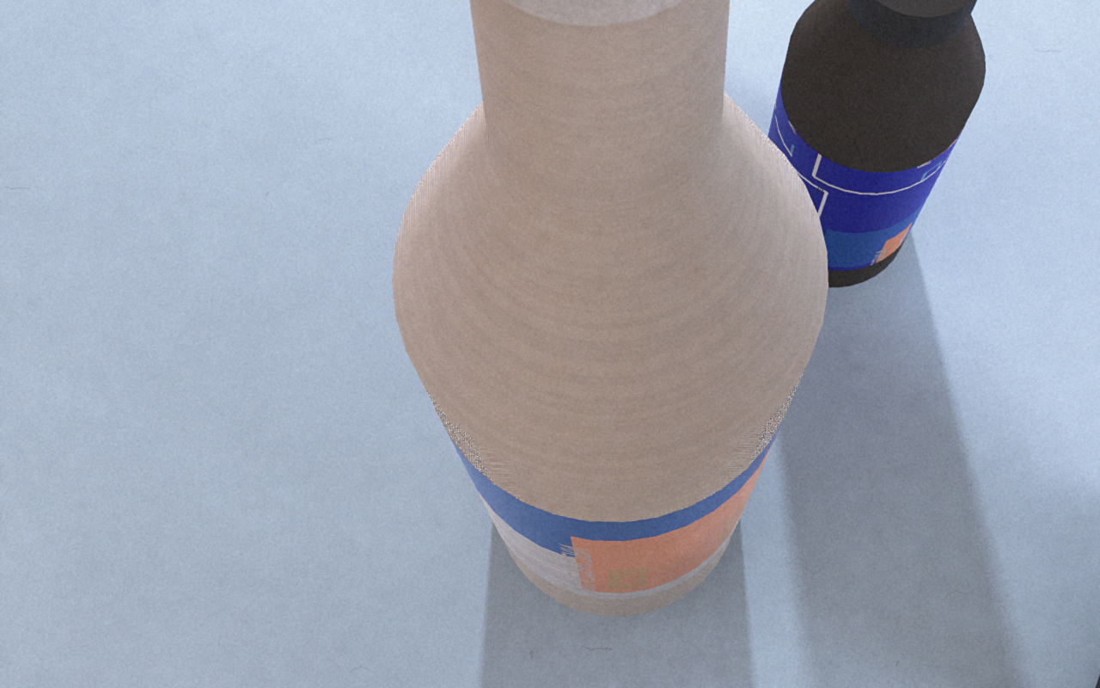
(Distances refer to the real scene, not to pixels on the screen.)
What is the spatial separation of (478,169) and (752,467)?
0.103 metres

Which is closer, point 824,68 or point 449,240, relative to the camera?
point 449,240

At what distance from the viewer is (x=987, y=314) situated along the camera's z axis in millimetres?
409

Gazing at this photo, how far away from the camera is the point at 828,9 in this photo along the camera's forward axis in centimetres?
31.7

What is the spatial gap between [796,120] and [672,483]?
0.153 metres

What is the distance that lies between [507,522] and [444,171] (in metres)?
0.116

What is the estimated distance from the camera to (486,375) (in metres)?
0.199

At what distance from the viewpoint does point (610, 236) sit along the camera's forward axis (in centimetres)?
16.8

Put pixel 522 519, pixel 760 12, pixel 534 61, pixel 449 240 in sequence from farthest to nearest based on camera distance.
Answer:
pixel 760 12 → pixel 522 519 → pixel 449 240 → pixel 534 61

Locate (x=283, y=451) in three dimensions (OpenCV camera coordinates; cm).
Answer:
(-8.6, 3.5, 40.7)

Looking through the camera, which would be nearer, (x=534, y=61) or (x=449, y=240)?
(x=534, y=61)

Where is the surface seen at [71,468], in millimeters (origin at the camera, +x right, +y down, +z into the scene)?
(-155, 40, 409)

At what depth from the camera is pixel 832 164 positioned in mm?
339

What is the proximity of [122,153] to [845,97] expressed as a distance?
25.9 cm

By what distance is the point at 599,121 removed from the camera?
142 millimetres

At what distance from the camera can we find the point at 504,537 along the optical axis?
33.7 cm

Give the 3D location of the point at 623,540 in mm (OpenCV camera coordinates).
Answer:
(15, 40, 261)

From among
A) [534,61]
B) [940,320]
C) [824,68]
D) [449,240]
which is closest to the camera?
[534,61]

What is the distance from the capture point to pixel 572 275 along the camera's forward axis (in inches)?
6.87

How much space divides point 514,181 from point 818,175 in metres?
0.201

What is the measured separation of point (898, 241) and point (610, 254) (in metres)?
0.245

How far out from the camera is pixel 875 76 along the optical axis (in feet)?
1.014

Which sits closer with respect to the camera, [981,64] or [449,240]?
[449,240]
